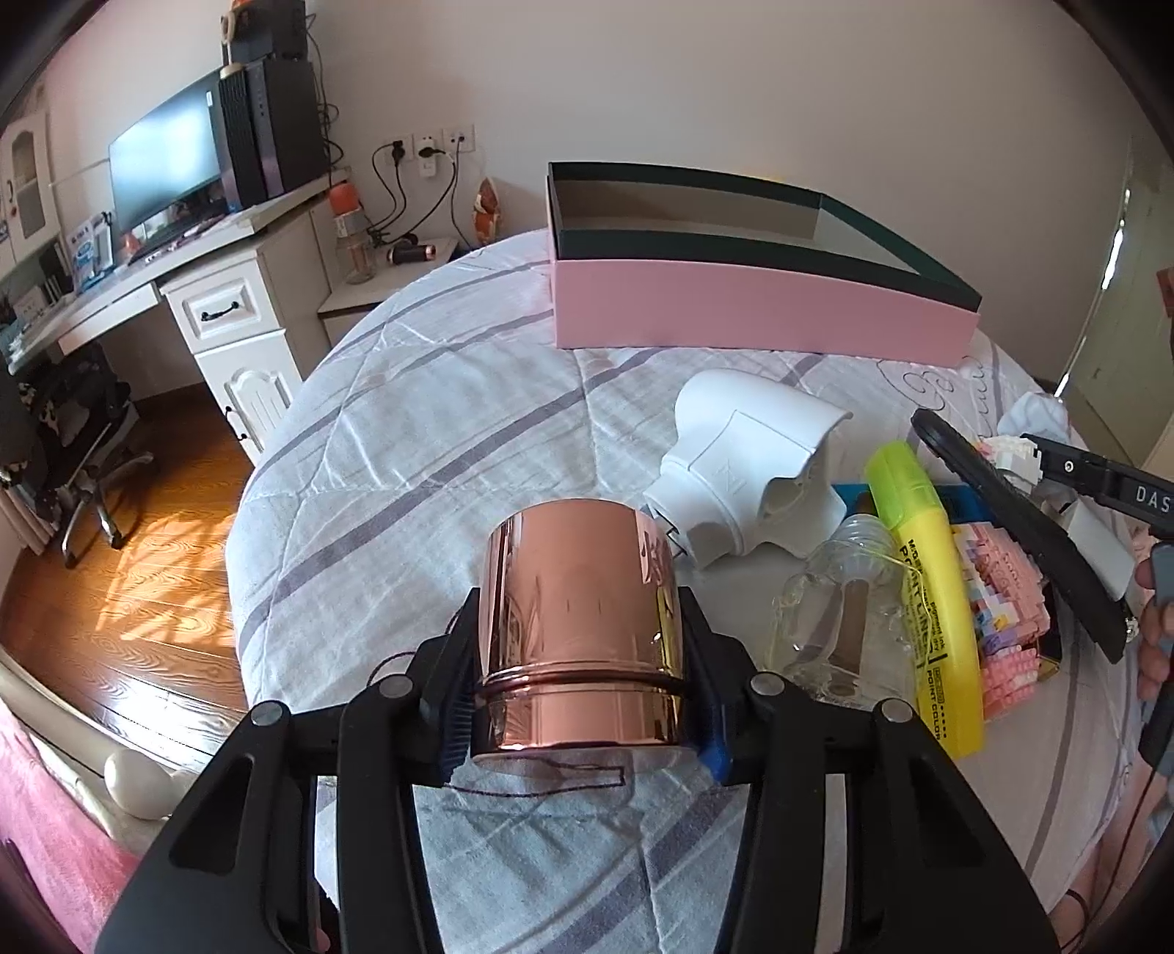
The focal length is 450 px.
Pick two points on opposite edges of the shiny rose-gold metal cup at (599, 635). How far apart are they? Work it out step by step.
Real size: about 4.1 cm
Endpoints: (479, 635), (681, 635)
Apparent size = 681 - 479 = 202 px
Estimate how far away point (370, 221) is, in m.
1.069
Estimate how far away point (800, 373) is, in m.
0.204
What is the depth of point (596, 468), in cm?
15.7
